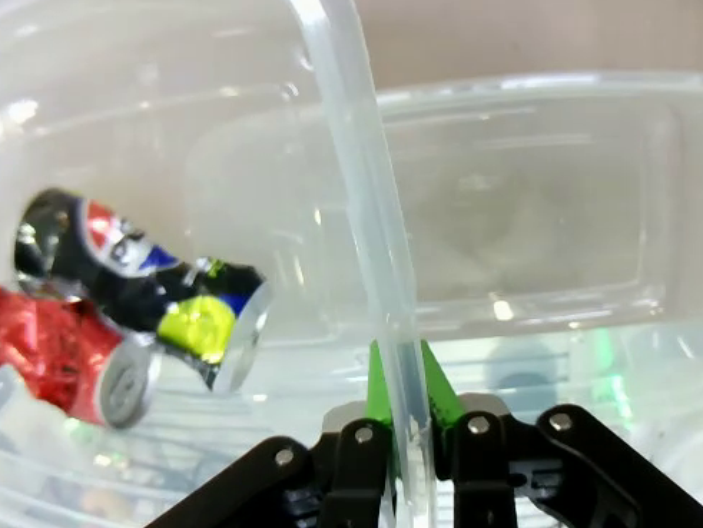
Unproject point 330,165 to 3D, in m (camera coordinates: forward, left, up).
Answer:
(0.350, 0.015, 0.067)

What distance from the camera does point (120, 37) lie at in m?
0.340

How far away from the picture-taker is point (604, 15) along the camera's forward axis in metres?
0.280

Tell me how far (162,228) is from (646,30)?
38.3 centimetres

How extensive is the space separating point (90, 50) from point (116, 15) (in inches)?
1.40

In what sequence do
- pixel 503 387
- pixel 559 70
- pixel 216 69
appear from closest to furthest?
pixel 559 70, pixel 216 69, pixel 503 387

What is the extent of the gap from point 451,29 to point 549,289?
7.72 inches

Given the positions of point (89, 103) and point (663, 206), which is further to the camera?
point (89, 103)

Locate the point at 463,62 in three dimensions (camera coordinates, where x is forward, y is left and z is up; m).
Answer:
(0.312, -0.071, 0.131)

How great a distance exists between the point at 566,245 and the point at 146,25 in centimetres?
34.5

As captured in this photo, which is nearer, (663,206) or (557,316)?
(663,206)

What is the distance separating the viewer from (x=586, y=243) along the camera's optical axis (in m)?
0.341

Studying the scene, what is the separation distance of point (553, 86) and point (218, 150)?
0.237m

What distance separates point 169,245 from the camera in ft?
1.314

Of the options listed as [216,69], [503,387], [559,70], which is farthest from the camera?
[503,387]

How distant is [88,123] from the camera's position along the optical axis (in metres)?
0.373

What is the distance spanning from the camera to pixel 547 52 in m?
0.298

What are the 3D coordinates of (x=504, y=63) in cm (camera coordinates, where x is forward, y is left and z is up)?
(30.7, -9.7, 13.0)

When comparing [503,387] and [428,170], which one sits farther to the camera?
[503,387]

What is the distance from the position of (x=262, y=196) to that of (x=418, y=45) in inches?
6.00

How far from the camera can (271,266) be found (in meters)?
0.389

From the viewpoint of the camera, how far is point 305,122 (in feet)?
1.122

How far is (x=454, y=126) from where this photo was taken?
32.9cm
